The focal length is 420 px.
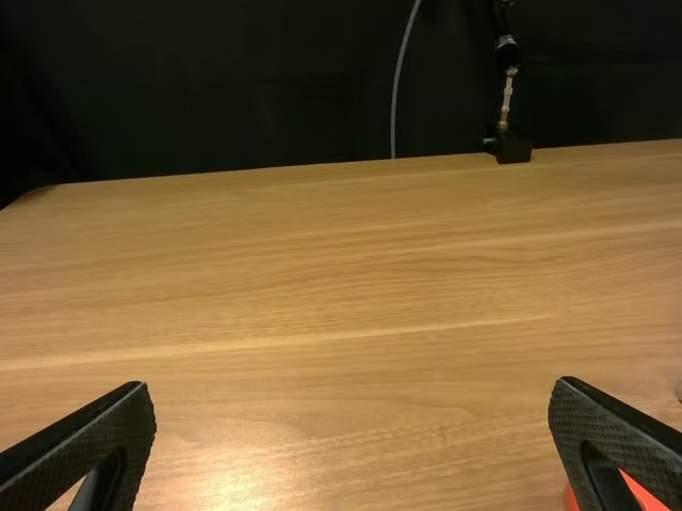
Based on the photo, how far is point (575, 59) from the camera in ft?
2.11

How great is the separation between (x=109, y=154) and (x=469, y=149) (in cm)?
58.9

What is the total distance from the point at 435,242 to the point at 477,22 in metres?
0.39

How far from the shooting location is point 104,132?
2.096 feet

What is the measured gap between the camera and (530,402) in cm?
25.5

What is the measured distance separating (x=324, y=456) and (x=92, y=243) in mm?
354

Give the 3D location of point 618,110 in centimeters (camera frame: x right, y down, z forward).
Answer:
(45.8, -24.0, 68.9)

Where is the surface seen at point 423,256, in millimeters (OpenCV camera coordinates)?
(74, 2, 393)

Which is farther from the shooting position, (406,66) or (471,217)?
(406,66)

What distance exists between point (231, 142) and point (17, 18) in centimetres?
31.1

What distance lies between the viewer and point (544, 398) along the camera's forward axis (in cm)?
25.7

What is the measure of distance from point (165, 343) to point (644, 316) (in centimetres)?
36.2

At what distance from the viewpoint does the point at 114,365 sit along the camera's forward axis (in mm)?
295

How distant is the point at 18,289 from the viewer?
0.38 meters

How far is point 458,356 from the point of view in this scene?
0.29m

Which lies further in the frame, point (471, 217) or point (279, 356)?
point (471, 217)

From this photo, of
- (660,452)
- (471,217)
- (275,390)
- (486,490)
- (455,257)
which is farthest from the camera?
(471,217)

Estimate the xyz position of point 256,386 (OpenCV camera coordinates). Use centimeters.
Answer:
(-5.8, 8.8, 27.5)

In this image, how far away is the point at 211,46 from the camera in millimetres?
590

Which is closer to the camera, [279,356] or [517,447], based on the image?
[517,447]

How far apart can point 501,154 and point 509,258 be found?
0.784 feet

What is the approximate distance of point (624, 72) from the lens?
2.160ft

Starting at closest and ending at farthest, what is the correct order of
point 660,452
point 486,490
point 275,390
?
point 660,452 → point 486,490 → point 275,390
